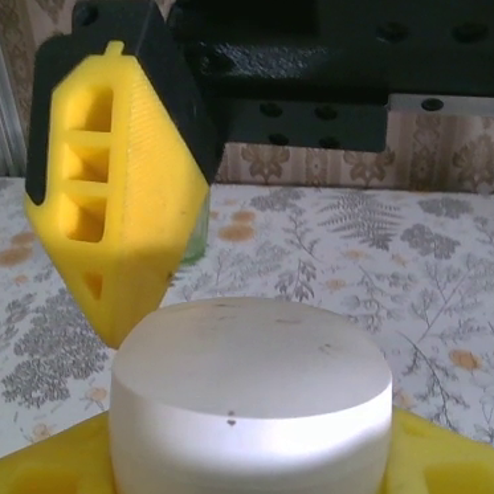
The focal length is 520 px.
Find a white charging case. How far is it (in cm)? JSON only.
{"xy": [252, 411], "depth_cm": 5.7}
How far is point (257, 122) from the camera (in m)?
0.154
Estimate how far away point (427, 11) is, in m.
0.107
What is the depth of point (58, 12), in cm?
68.1
